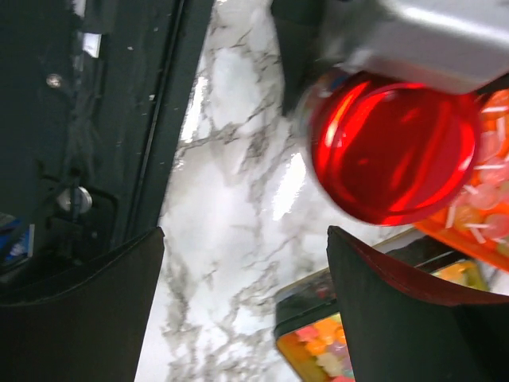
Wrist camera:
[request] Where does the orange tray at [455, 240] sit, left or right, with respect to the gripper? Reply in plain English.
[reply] To reach the orange tray, the hand has to go right.
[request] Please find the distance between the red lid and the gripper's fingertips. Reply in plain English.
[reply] The distance from the fingertips to the red lid is 77 mm.
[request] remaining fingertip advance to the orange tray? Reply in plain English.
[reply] The forward offset of the orange tray from the gripper's fingertips along the approach axis is 38 mm.
